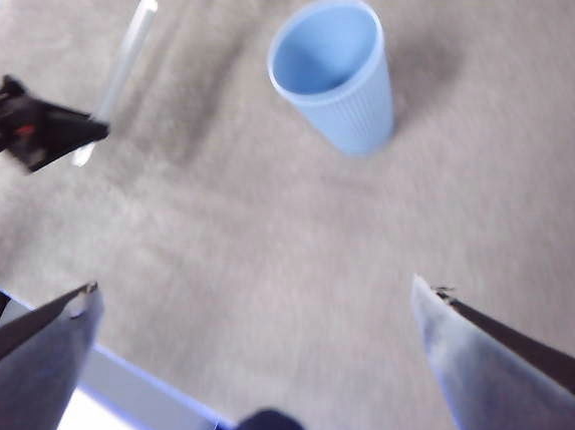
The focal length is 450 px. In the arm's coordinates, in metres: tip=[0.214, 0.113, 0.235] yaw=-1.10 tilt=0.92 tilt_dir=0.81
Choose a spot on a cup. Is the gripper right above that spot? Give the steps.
Cup: pixel (334, 73)
Going straight down, the gripper lands at: (389, 381)
Gap right in the picture ~ -0.007 m
Gap up in the picture ~ 0.238 m
Picture right, in the arm's axes = (cos(yaw), sin(yaw)) = (cos(-1.10), sin(-1.10)) = (0.454, -0.891)
Picture up, in the arm's axes = (-sin(yaw), cos(yaw)) = (0.891, 0.454)
Move = gap right * picture right + gap up * picture up = -0.007 * (0.454, -0.891) + 0.238 * (0.891, 0.454) = (0.209, 0.114) m
Goal = tip + move = (0.214, 0.113) + (0.209, 0.114) = (0.423, 0.227) m
Distance to move = sqrt(0.209**2 + 0.114**2) = 0.238 m
Lined up (within 0.02 m)? 0.238 >= 0.02, so no
